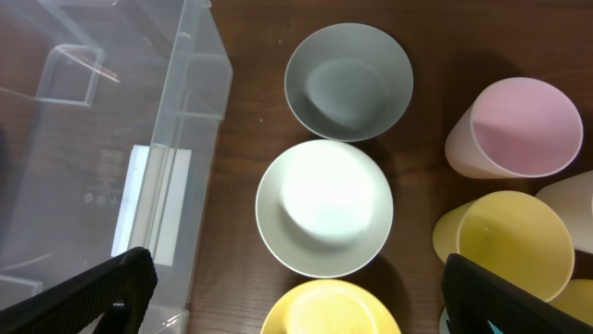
I want a half-size crop that includes the pink cup. Which half do I discard, right or left?
Left.
From the camera's view, to which side is the pink cup displaced from the gripper, left or right?
Right.
